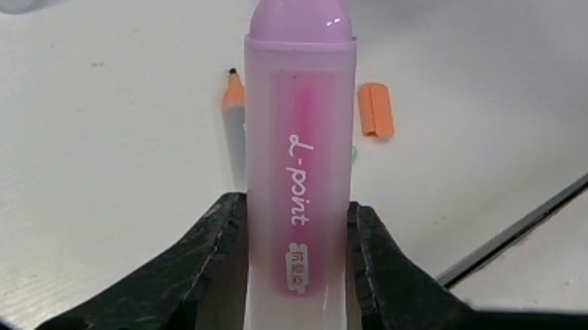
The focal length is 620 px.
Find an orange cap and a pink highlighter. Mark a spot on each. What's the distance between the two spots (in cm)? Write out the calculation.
Orange cap: pixel (374, 94), depth: about 46.6 cm
Pink highlighter: pixel (300, 42), depth: about 12.3 cm
Offset across the image: about 4.6 cm
Depth offset = 46.6 - 12.3 = 34.3 cm
Straight-line distance = sqrt(offset across the image^2 + depth offset^2) = sqrt(4.6^2 + 34.3^2) = 34.6 cm
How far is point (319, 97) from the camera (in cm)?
12.6
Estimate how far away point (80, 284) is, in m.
0.367
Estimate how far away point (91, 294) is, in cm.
36.8
